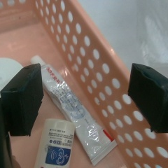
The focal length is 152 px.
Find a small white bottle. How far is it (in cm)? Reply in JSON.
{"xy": [56, 147], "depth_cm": 12.9}
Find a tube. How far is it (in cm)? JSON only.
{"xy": [73, 108], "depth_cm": 16.0}
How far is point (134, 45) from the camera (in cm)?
22.7
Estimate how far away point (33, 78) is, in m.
0.089
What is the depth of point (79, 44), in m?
0.146
